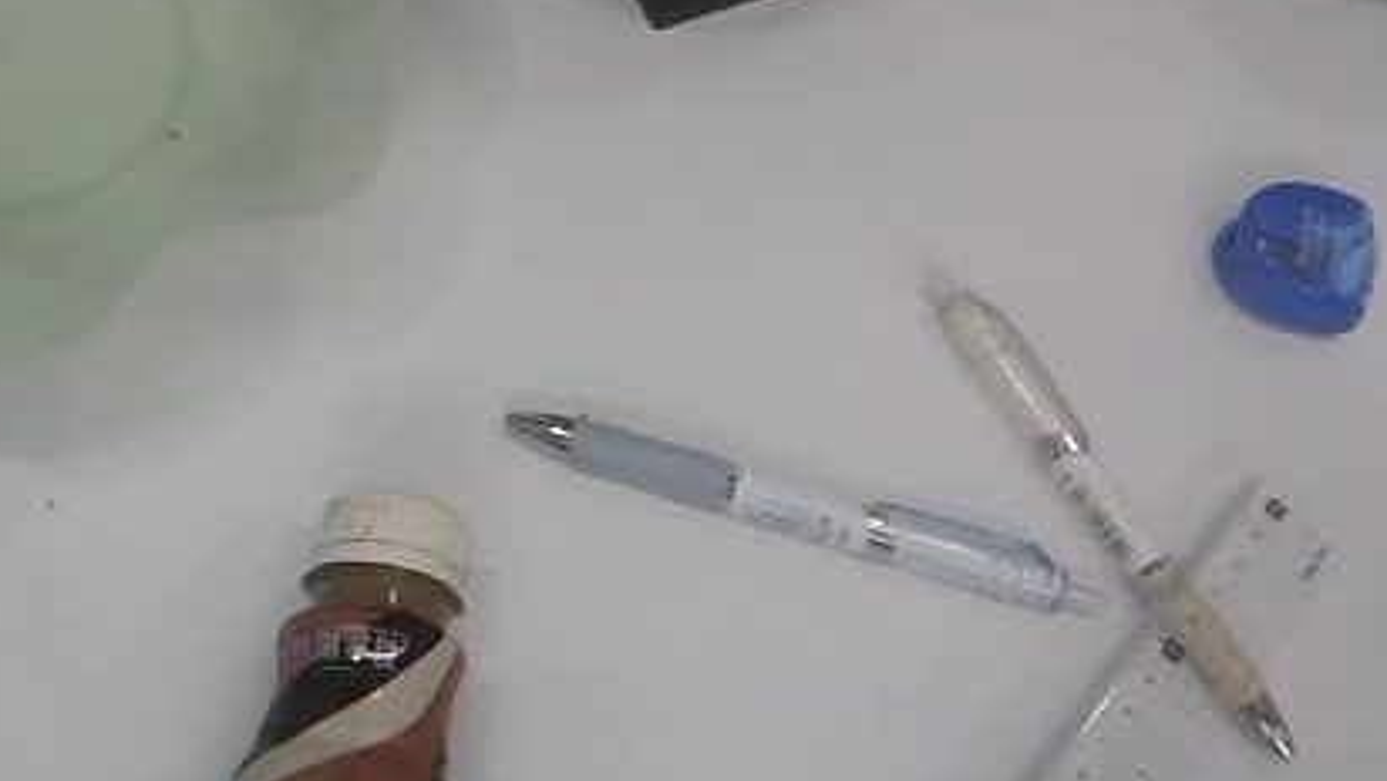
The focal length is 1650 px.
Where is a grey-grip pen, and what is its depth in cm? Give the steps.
Position in the image: (967, 557)
Endpoints: (505, 418), (1105, 597)
Size in pixels = √((1105 - 505)² + (597 - 418)²) = 626 px
Physical size ≈ 15.1 cm
Distance = focal length × physical size / size in pixels = 1650 × 15.1 / 626 = 39.8 cm
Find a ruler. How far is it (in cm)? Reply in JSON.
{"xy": [1146, 725], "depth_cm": 38.7}
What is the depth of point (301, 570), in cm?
37.3
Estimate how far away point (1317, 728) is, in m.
0.407
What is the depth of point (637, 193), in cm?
42.7
